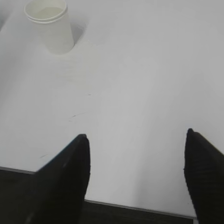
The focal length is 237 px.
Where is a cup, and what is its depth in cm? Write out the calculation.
Position in the image: (49, 22)
Edge pixels: (38, 32), (68, 15)
Apparent size = sqrt((68 - 38)**2 + (32 - 15)**2) = 34 px
Physical size ~ 6.2 cm
Depth = focal length * physical size / apparent size = 237 * 6.2 / 34 = 43.2 cm
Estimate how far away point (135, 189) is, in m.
0.325
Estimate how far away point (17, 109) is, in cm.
41.2
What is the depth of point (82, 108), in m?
0.408
